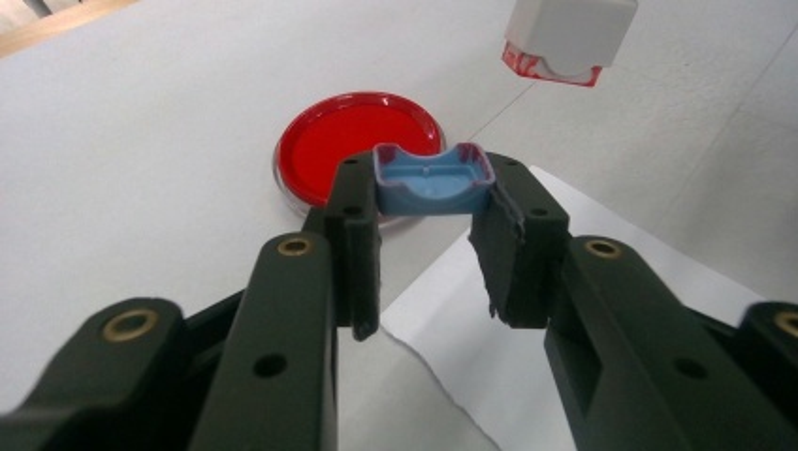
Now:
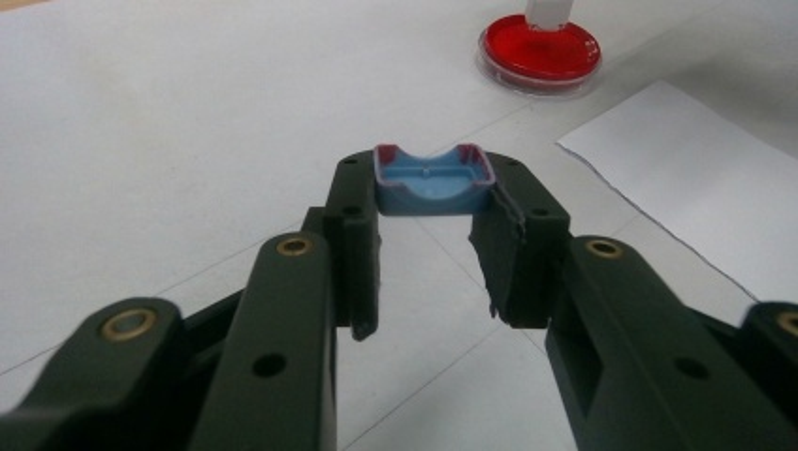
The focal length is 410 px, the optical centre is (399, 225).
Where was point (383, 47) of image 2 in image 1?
[151, 181]
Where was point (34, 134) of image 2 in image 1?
out of view
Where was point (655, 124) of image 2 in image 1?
hidden
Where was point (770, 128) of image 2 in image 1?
[687, 220]
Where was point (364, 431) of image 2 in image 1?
out of view
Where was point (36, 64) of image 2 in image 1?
out of view
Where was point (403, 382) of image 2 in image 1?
out of view
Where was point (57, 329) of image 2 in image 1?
out of view
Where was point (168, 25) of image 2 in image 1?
out of view
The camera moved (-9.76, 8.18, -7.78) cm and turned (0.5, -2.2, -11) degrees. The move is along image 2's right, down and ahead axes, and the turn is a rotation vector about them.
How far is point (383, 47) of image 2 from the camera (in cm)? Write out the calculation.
Match in image 1: (151, 181)
Lens distortion: small
Corrected for the turn = (151, 181) rotated by (-0.5, 2.2, 11) degrees = (184, 142)
Parallax in x = 184 - 383 = -199 px
Pixels from centre = 184 - 399 = -215 px
Depth = (focal length · move right - pixels from centre · move ahead) / parallax = (410 · (-9.76) - (-215) · (-7.78)) / (-199) = (-4001.6 - 1672.7) / (-199) = -5674.3 / (-199) = 28.5 cm
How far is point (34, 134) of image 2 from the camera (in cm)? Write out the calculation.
Match in image 1: out of view, so can't triangulate
Depth ≈ 22.0 cm
